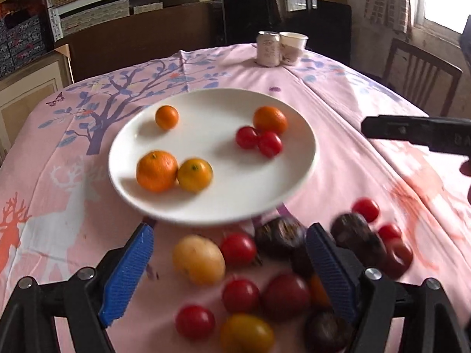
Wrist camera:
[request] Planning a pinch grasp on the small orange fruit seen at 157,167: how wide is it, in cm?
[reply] 4.3 centimetres
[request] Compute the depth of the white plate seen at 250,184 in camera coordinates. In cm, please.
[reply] 25.7 centimetres
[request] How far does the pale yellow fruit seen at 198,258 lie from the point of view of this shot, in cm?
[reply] 16.3 centimetres
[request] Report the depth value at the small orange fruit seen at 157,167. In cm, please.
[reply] 22.8 centimetres
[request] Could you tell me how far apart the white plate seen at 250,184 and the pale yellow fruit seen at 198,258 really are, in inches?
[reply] 4.5 inches
